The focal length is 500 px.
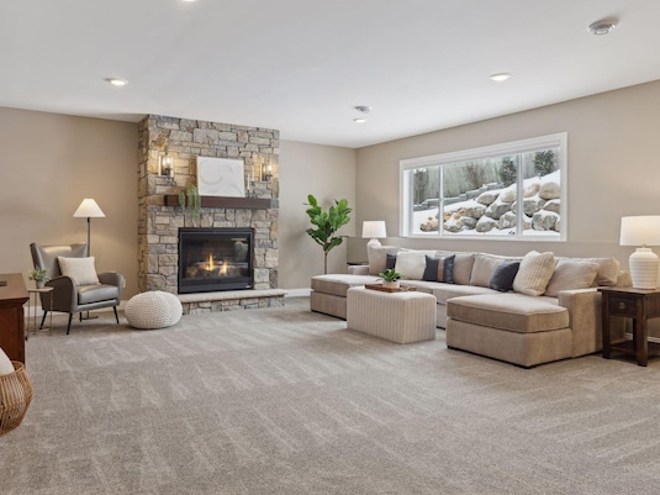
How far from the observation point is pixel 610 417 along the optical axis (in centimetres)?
304

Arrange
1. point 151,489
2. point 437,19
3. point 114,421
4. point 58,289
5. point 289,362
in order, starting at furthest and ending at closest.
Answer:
point 58,289 > point 289,362 > point 437,19 > point 114,421 > point 151,489

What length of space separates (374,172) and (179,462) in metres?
6.78

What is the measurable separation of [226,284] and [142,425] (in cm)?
439

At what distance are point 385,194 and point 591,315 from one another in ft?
14.0

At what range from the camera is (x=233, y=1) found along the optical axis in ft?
10.5

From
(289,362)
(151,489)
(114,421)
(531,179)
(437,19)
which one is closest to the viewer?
(151,489)

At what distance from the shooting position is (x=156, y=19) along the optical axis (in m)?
3.47

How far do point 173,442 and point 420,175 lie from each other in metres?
6.07

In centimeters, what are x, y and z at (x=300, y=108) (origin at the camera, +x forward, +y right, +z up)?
(602, -36, 169)

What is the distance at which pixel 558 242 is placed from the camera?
573 centimetres

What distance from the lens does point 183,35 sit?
3.75 m

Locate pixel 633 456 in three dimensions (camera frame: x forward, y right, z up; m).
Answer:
(2.52, 1.49, -1.03)

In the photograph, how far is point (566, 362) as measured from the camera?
4.31 meters

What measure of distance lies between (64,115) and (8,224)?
1571 millimetres

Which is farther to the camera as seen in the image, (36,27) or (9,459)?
(36,27)

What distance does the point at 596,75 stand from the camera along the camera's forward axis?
475 centimetres

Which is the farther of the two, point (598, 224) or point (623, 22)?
point (598, 224)

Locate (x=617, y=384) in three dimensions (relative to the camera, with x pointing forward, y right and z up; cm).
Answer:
(372, 209, -100)

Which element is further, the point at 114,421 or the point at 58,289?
the point at 58,289

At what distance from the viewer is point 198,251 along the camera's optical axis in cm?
692

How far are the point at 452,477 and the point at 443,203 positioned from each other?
5.54 m

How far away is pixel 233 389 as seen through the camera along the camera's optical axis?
3.41 metres
